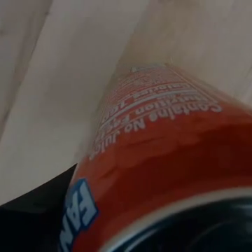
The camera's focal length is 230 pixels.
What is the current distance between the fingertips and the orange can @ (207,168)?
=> 6.4 centimeters
